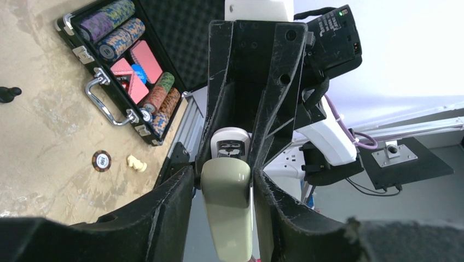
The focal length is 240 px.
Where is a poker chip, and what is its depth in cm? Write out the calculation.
Location: (100, 158)
Opposite edges: (101, 150), (101, 171)
Span in pixels = 171 − 150 = 21 px
Physical span ≈ 3.9 cm
Distance from the camera = focal length × physical span ÷ span in pixels = 240 × 3.9 ÷ 21 = 44.6 cm
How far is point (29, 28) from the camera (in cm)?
34.6
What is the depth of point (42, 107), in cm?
34.4
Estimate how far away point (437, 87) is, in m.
0.741
